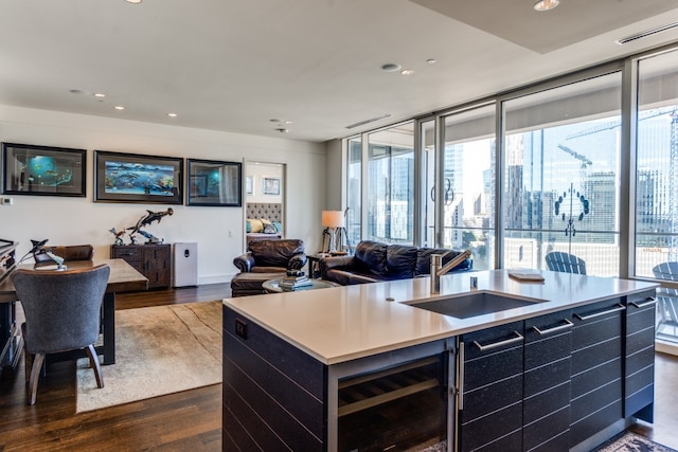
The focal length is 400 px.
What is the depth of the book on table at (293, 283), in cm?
372.9
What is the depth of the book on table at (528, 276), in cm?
271.1
